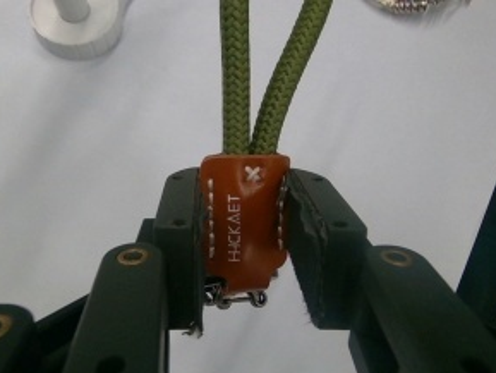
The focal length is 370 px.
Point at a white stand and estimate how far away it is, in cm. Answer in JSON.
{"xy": [78, 24], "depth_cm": 24.5}
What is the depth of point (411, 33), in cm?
28.5
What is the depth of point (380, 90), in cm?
27.0
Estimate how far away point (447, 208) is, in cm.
25.5
